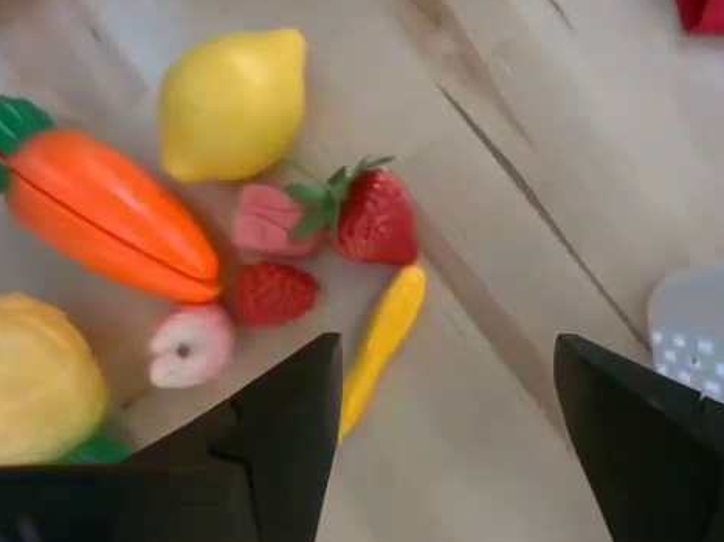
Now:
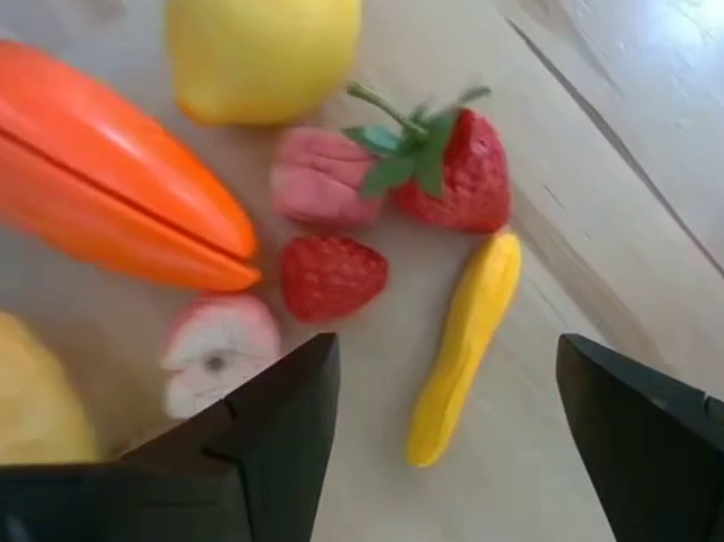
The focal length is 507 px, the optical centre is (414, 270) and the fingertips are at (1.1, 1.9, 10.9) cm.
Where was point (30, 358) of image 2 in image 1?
[68, 340]
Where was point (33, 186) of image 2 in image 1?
[72, 231]
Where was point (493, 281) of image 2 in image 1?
[400, 303]
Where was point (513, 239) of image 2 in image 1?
[419, 271]
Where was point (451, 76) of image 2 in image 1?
[388, 138]
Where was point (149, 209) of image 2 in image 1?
[145, 251]
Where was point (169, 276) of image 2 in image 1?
[156, 291]
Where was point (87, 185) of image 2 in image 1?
[106, 232]
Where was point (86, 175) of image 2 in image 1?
[105, 226]
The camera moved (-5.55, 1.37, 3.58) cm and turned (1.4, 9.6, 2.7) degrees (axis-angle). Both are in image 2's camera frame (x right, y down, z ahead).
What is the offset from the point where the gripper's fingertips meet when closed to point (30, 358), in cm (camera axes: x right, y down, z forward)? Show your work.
Match in image 1: (68, 340)
Lens distortion: small
With the camera's turn undone = (68, 340) rotated by (-1.4, -9.6, -2.7) degrees = (-71, 385)
Disparity in x = -71 - 30 = -101 px
Pixels from centre = -71 - 414 = -485 px
Depth = (focal length * move right - pixels from centre * move ahead) / disparity = (507 * (-5.55) - (-485) * 3.58) / (-101) = (-2813.85 - (-1736.3)) / (-101) = -1077.55 / (-101) = 10.7 cm
Right of the camera ~ -8.3 cm
Down from the camera ~ 1.9 cm
Offset = (right, down, depth) - fingertips = (-8.3, 1.9, 10.7) - (1.1, 1.9, 10.9) = (-9.4, 0.0, -0.2) cm
Would closing now pinch that exact spot? no
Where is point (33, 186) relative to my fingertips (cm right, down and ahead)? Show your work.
Match in image 1: (72, 231)
Lens distortion: small
With the camera's turn undone = (72, 231) rotated by (-1.4, -9.6, -2.7) degrees = (-70, 259)
Disparity in x = -70 - 33 = -103 px
Pixels from centre = -70 - 414 = -484 px
Depth = (focal length * move right - pixels from centre * move ahead) / disparity = (507 * (-5.55) - (-484) * 3.58) / (-103) = (-2813.85 - (-1732.72)) / (-103) = -1081.13 / (-103) = 10.5 cm
Right of the camera = (x - centre x) * depth / focal length = (33 - 414) * 10.5 / 507 = -7.9 cm
Down from the camera = (y - centre y) * depth / focal length = (186 - 270) * 10.5 / 507 = -1.7 cm
Offset = (right, down, depth) - fingertips = (-7.9, -1.7, 10.5) - (1.1, 1.9, 10.9) = (-9.0, -3.6, -0.4) cm
Would closing now pinch that exact spot? no
